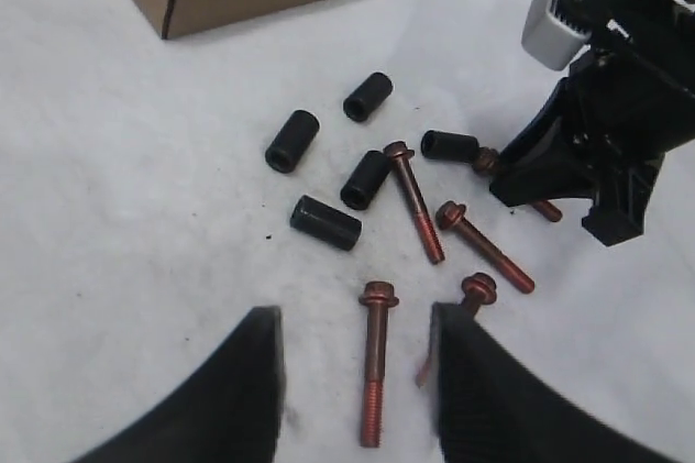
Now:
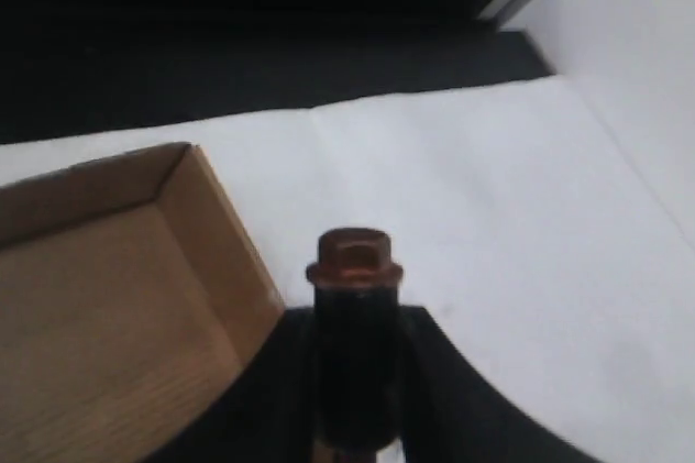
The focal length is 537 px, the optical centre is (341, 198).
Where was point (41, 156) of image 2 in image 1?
out of view
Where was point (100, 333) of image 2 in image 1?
out of view
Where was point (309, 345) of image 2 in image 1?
on the gripper
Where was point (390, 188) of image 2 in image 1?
out of view
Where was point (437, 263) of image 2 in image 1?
out of view
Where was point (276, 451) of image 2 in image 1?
on the gripper
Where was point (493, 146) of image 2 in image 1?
out of view
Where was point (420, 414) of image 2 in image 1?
on the gripper
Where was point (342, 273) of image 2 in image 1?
moved
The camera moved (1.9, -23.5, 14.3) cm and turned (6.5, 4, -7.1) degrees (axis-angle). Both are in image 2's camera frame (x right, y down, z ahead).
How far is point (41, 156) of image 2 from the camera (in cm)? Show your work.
In image 1: out of view, so can't triangulate
Estimated depth ≈ 26.3 cm
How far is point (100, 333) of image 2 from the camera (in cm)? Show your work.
In image 1: out of view, so can't triangulate
Estimated depth ≈ 23.9 cm
